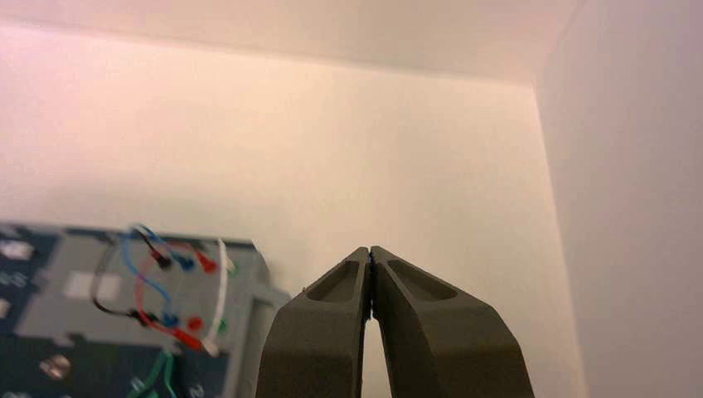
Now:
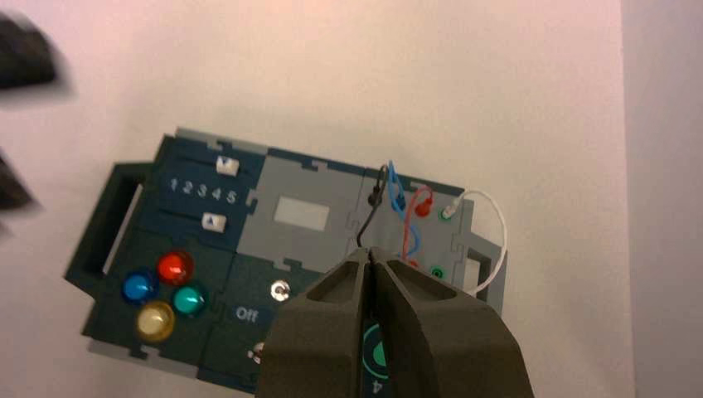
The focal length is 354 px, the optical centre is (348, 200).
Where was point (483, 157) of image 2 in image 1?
[432, 238]
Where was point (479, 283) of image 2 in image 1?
hidden
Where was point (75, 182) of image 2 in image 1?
hidden
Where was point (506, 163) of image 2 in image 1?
[453, 242]
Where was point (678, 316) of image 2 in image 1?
[620, 381]
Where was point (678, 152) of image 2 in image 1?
[595, 227]
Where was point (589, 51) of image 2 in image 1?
[514, 140]
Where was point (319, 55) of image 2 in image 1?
[278, 150]
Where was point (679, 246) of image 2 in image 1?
[610, 312]
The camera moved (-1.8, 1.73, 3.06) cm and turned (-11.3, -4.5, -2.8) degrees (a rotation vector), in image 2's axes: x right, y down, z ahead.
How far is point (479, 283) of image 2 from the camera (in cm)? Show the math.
Same point in image 1: hidden, so can't triangulate
Estimated depth ~ 36.8 cm
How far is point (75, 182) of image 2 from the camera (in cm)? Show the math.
Same point in image 1: hidden, so can't triangulate
Estimated depth ~ 42.9 cm
